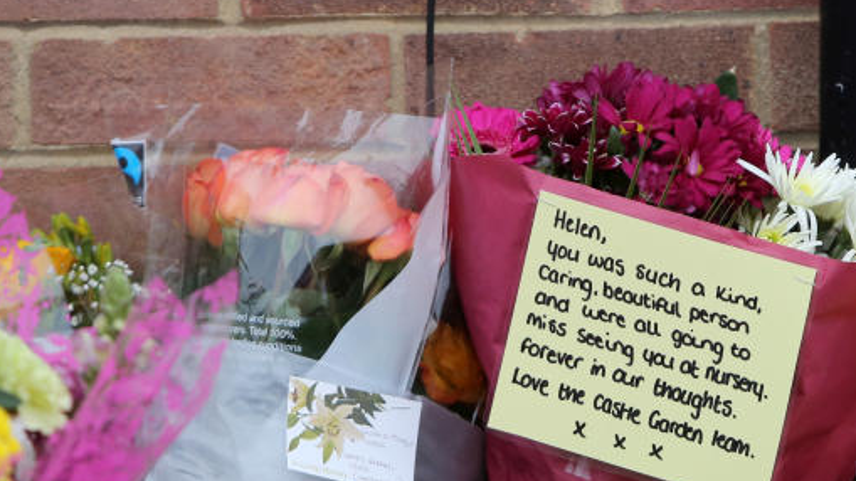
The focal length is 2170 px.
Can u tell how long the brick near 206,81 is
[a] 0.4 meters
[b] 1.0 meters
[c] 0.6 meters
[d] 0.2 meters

d

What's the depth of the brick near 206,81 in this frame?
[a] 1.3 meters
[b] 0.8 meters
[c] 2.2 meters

a

